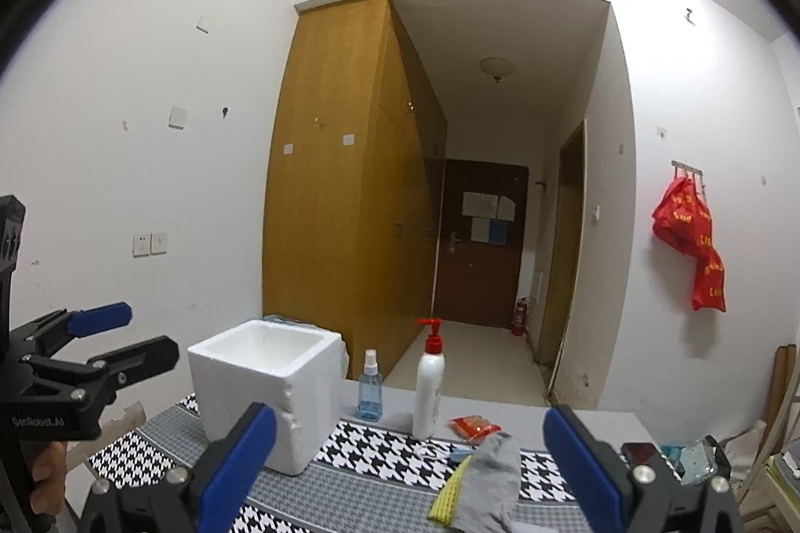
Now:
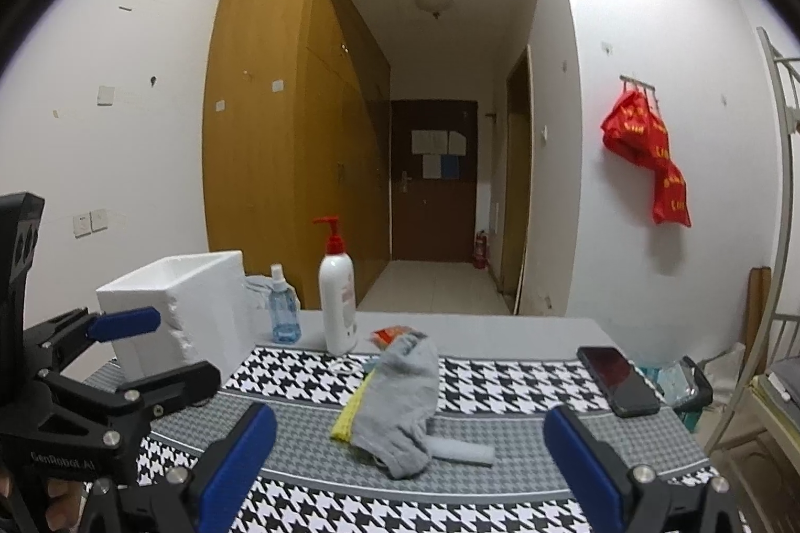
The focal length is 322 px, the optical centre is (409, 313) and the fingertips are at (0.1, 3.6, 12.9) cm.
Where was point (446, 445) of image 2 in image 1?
[523, 527]
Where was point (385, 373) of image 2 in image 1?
[478, 468]
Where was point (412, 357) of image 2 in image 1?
[500, 455]
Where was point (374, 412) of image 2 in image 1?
[470, 501]
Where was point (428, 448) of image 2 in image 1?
[513, 531]
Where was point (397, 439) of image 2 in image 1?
[489, 524]
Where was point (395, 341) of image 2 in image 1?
[485, 439]
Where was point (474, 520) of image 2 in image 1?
out of view
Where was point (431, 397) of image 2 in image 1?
[515, 490]
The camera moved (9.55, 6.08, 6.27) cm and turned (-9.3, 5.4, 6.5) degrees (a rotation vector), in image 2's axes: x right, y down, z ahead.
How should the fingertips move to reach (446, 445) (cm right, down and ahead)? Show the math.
Same point in image 1: (523, 527)
Lens distortion: too large to triangulate
Estimated depth ≈ 29.2 cm
Right of the camera ≈ 3.6 cm
Down from the camera ≈ 12.7 cm
Offset = (right, down, depth) − fingertips = (3.6, 12.7, 29.2) − (0.1, 3.6, 12.9) = (3.5, 9.1, 16.3) cm
Between the fingers? no
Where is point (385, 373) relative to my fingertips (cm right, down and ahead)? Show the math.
Same point in image 1: (478, 468)
Lens distortion: too large to triangulate
Estimated depth ≈ 34.7 cm
Right of the camera = (x − centre x) × depth / focal length = (385 − 409) × 34.7 / 322 = -2.6 cm
Down from the camera = (y − centre y) × depth / focal length = (373 − 313) × 34.7 / 322 = 6.5 cm
Offset = (right, down, depth) − fingertips = (-2.6, 6.5, 34.7) − (0.1, 3.6, 12.9) = (-2.7, 2.9, 21.8) cm
Between the fingers? no
